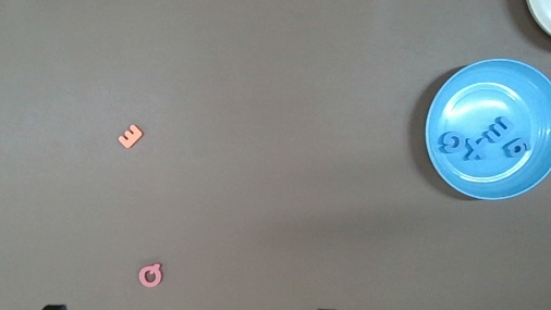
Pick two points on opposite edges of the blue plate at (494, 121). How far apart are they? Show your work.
Real size: about 19.8 cm
Edge pixels: (494, 59), (494, 199)
Size in pixels = 199 - 59 = 140 px
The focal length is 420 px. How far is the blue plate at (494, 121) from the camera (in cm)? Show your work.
Distance = focal length * real size / size in pixels = 420 * 19.8 / 140 = 59.4 cm
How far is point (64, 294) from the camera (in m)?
0.64
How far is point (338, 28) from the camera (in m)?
0.61
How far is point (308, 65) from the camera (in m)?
0.61
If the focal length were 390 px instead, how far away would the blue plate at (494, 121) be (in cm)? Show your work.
Distance = focal length * real size / size in pixels = 390 * 19.8 / 140 = 55.2 cm
